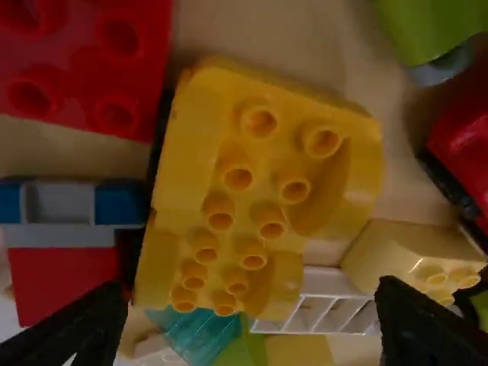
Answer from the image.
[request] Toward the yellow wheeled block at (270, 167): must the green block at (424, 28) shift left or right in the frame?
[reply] left
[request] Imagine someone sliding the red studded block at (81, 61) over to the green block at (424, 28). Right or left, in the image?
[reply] right
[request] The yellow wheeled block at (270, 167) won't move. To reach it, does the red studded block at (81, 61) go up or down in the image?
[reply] down
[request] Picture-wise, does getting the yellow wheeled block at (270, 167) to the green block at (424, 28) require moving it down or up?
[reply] up
